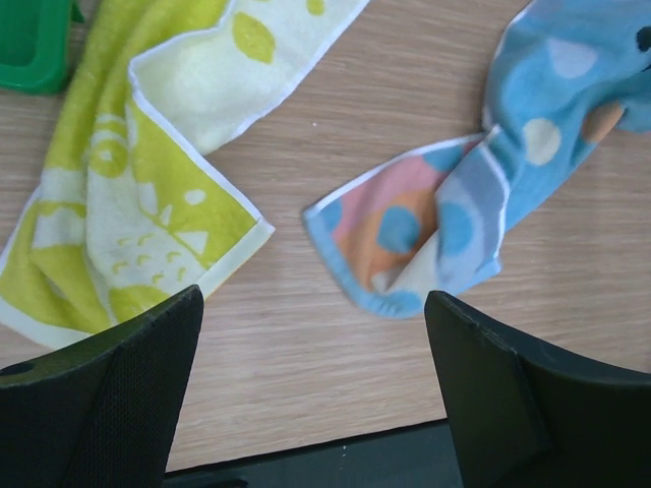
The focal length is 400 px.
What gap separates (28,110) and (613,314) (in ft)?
1.90

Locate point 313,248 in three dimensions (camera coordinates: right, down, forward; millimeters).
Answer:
(-10, 2, 326)

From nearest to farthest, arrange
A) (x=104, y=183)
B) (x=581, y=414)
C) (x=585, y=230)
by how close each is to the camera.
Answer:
(x=581, y=414), (x=104, y=183), (x=585, y=230)

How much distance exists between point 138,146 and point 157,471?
18.8cm

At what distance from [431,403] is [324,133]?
0.862 feet

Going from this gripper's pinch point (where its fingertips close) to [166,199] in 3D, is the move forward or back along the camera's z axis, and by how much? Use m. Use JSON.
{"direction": "forward", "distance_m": 0.116}

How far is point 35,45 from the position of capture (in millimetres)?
253

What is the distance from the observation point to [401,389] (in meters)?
0.36

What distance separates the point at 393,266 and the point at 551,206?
0.19 m

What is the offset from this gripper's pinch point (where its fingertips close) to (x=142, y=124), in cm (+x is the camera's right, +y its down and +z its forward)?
(-10.4, -8.9, 8.2)

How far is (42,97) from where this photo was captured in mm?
258

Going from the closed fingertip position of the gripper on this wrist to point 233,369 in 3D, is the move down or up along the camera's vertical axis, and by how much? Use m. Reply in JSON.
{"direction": "down", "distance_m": 0.077}

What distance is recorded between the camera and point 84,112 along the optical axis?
9.84 inches

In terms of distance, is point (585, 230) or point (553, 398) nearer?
point (553, 398)

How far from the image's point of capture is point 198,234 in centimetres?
29.2

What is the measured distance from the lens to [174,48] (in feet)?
0.89

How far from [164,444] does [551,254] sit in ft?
1.36

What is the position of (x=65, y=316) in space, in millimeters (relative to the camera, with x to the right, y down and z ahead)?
(-171, 46, 259)

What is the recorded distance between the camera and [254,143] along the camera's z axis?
1.006 ft

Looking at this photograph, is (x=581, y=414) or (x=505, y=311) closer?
(x=581, y=414)

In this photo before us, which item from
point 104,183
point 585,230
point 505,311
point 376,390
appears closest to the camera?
point 104,183

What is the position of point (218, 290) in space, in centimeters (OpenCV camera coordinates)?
(-8.2, 3.3, 30.2)

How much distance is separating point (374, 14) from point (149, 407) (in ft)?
1.13

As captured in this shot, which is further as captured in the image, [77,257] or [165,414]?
[77,257]

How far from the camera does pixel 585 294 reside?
432mm

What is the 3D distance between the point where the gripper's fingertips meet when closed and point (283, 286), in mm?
173

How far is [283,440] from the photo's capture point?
1.067 feet
